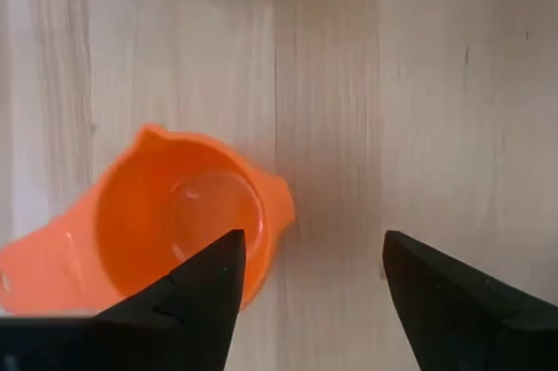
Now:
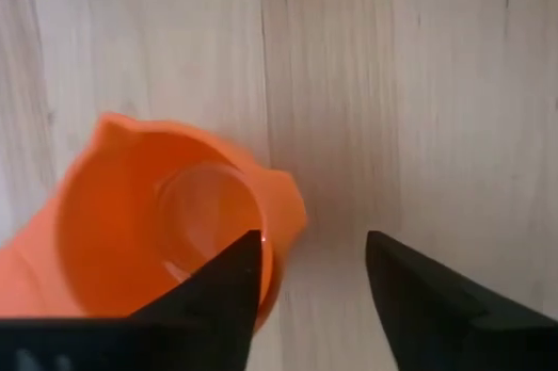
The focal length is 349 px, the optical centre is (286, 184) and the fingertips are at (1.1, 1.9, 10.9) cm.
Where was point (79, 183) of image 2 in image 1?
[116, 180]
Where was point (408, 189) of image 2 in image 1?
[386, 199]
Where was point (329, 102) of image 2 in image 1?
[325, 126]
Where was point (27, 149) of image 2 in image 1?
[68, 152]
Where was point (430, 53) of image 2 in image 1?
[407, 94]
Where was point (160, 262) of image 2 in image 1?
[172, 253]
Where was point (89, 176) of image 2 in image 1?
[124, 174]
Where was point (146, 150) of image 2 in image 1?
[172, 156]
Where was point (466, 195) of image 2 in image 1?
[433, 207]
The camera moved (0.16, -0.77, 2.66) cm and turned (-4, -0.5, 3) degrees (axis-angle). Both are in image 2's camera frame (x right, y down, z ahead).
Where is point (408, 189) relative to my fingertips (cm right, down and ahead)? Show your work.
Same point in image 1: (386, 199)
Lens distortion: small
Corrected for the turn = (386, 199) rotated by (4, 0.5, -3) degrees = (389, 169)
Disparity in y = 169 - 189 = -20 px
Pixels from centre = 169 - 184 = -15 px
Depth = (focal length * move down - pixels from centre * move ahead) / disparity = (349 * (-0.77) - (-15) * 2.66) / (-20) = (-268.73 - (-39.9)) / (-20) = -228.83 / (-20) = 11.4 cm
Right of the camera = (x - centre x) * depth / focal length = (408 - 286) * 11.4 / 349 = 4.0 cm
Down from the camera = (y - centre y) * depth / focal length = (189 - 184) * 11.4 / 349 = 0.2 cm
From the fingertips = (right, down, depth) - fingertips = (4.0, 0.2, 11.4) - (1.1, 1.9, 10.9) = (2.9, -1.7, 0.5) cm
Between the fingers? maybe
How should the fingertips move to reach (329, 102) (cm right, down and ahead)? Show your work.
Same point in image 1: (325, 126)
Lens distortion: small
Corrected for the turn = (325, 126) rotated by (4, 0.5, -3) degrees = (325, 98)
Disparity in x = 325 - 329 = -4 px, too small to triangulate
Estimated depth: about 12.2 cm
Right of the camera = (x - centre x) * depth / focal length = (329 - 286) * 12.2 / 349 = 1.5 cm
Down from the camera = (y - centre y) * depth / focal length = (102 - 184) * 12.2 / 349 = -2.9 cm
From the fingertips = (right, down, depth) - fingertips = (1.5, -2.9, 12.2) - (1.1, 1.9, 10.9) = (0.4, -4.8, 1.3) cm
Between the fingers? no
